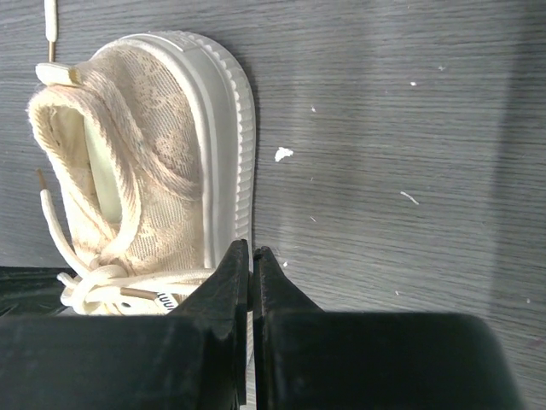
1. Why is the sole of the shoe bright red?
The sole isn't red; it is white or off-white.
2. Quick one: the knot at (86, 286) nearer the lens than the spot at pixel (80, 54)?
yes
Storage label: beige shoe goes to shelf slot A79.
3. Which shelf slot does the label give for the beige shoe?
The label gives shelf slot A79.
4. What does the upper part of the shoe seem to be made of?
Woven fabric
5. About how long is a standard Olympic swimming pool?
An Olympic swimming pool is 50 metres long.
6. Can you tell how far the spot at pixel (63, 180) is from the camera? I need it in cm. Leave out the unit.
15.6
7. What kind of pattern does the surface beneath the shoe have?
It has a streaky, wood-grain pattern.
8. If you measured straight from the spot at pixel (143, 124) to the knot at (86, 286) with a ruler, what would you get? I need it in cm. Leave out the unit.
7.2
